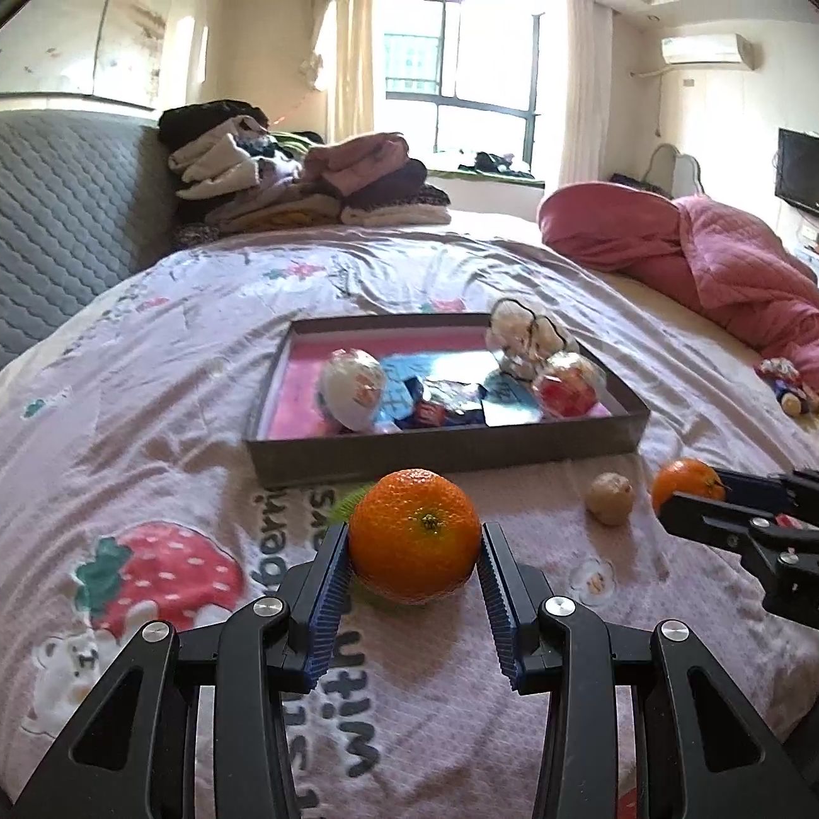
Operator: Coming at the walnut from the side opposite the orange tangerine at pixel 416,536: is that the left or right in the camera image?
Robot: right
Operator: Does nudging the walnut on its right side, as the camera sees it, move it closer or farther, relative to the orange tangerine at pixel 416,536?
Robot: closer
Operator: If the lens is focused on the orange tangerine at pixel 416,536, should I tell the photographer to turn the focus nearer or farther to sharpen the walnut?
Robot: farther
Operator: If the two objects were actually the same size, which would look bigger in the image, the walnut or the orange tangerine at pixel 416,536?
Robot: the orange tangerine
